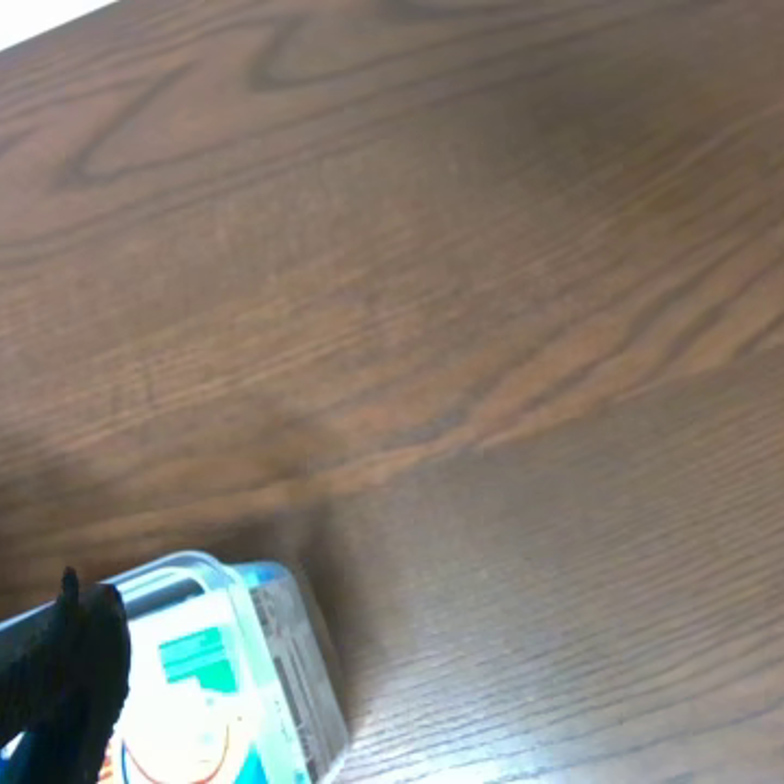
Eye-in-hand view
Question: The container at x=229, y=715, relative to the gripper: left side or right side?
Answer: Left

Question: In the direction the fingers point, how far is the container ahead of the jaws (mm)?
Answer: ~163 mm

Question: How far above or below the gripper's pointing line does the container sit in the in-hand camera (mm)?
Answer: Down by 204 mm

